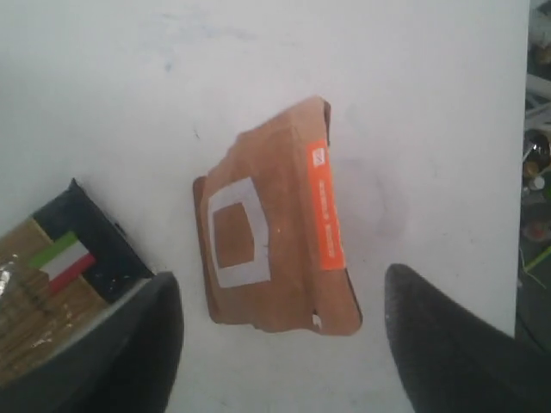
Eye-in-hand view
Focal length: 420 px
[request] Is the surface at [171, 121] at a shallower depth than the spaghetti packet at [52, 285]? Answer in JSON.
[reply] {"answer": false}
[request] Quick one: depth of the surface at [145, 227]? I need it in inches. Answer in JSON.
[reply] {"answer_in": 14.0}
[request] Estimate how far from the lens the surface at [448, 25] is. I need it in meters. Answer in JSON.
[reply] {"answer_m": 0.491}
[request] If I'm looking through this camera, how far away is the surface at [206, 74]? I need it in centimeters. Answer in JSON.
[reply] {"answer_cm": 40.3}
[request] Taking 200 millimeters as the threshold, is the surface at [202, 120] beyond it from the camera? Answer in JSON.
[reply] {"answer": true}
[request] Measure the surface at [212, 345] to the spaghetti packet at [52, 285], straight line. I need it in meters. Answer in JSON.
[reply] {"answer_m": 0.129}
